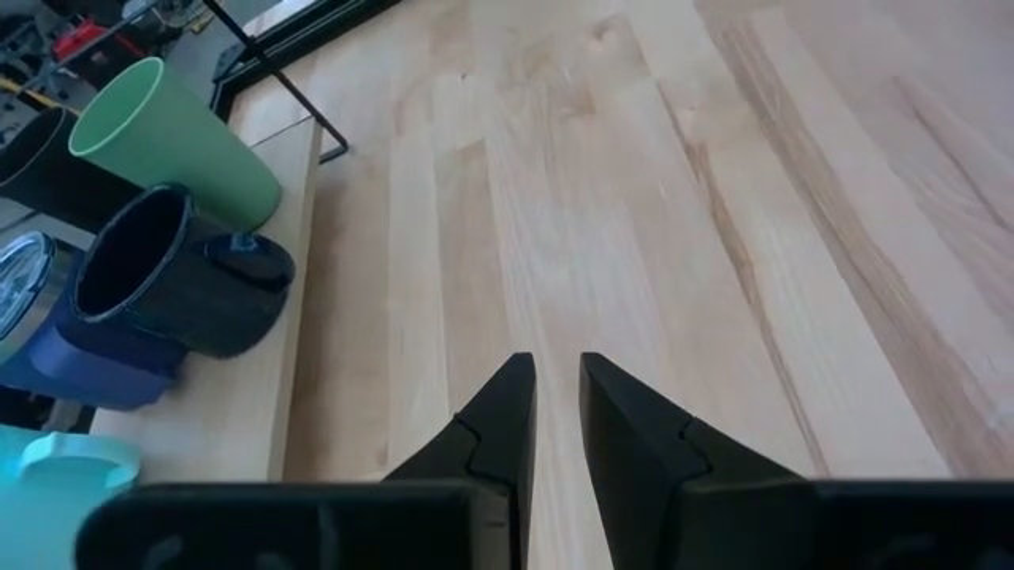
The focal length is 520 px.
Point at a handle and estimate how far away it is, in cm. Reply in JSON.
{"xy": [247, 255], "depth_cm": 31.6}
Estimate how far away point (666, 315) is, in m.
0.292
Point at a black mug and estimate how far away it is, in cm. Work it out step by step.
Location: (184, 279)
Edges: (98, 236), (273, 323)
Span in pixels = √((273 − 98)² + (323 − 236)²) = 195 px
Physical span ≈ 12.5 cm
Distance from the camera = focal length × physical span ÷ span in pixels = 520 × 12.5 ÷ 195 = 33.3 cm
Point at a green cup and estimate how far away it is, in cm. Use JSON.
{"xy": [149, 135], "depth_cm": 33.0}
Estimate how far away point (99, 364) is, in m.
0.317
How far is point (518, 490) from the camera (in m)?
0.065
